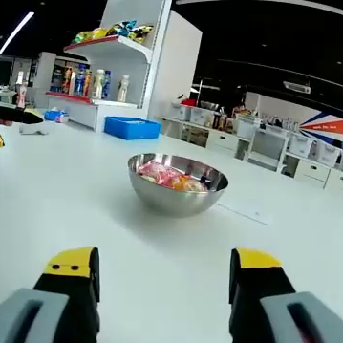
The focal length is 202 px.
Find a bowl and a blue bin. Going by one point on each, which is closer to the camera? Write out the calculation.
Bowl: at (176, 199), depth ≈ 32.1 cm
Blue bin: at (132, 127), depth ≈ 98.2 cm
Compare the depths: 32.1 < 98.2
Answer: bowl
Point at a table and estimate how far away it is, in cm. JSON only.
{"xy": [42, 210], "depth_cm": 30.4}
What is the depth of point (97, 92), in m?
1.08
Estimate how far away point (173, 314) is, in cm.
17.4
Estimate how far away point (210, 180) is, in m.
0.45
